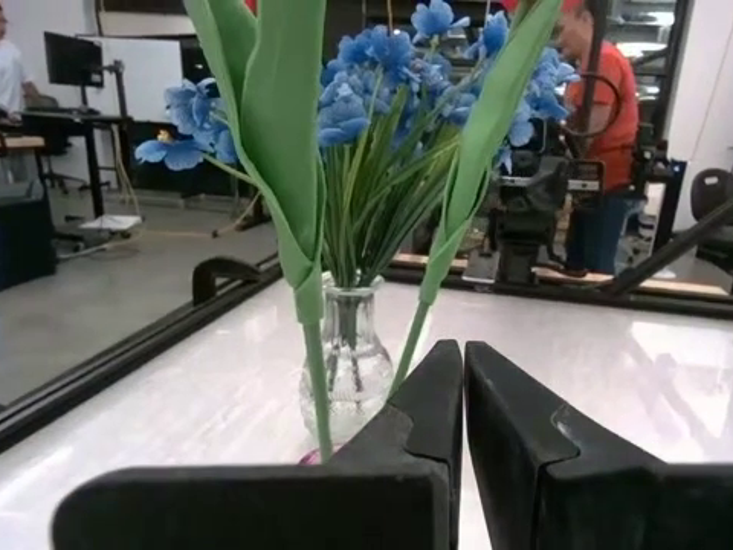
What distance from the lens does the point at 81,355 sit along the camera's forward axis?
2.350 m

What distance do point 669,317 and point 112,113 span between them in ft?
14.211

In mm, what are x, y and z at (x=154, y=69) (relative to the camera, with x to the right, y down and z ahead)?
(-2017, -1976, 4969)

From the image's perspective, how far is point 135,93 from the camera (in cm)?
505.2

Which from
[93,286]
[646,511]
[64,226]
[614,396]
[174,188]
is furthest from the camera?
[174,188]

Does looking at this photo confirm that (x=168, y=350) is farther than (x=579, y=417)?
Yes

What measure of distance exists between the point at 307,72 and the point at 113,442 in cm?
38.6

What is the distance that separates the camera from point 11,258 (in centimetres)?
307.0

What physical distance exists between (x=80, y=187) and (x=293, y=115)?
518.1 cm

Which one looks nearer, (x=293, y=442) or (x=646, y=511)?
(x=646, y=511)

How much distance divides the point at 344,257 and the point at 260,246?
12.586 ft

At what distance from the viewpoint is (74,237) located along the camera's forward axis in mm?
3816

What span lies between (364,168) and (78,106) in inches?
167.87

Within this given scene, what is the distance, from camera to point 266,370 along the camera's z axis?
50.6cm

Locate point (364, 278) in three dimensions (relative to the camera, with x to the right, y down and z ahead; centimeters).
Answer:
(-0.1, 0.3, 35.0)

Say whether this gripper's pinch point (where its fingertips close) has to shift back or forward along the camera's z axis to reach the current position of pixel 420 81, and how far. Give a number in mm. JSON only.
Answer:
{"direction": "forward", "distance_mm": 169}

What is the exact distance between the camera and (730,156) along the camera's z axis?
434.3 cm

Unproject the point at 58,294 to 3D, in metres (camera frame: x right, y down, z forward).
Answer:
(-1.769, 0.112, 3.032)

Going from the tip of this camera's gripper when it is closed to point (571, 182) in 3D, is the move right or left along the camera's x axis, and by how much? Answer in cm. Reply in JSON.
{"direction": "right", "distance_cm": 21.4}

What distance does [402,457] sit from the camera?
0.059 meters

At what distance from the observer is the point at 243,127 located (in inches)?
4.07

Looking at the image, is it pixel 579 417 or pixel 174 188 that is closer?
pixel 579 417

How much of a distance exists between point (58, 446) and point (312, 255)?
0.367 meters

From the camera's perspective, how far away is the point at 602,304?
71.2 centimetres

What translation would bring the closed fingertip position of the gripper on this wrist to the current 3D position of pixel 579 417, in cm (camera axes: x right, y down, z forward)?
(0.9, 0.0, -4.1)

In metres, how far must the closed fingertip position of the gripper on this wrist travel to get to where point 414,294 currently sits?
0.629

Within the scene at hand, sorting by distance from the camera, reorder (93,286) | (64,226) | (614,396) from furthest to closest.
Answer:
(64,226) → (93,286) → (614,396)
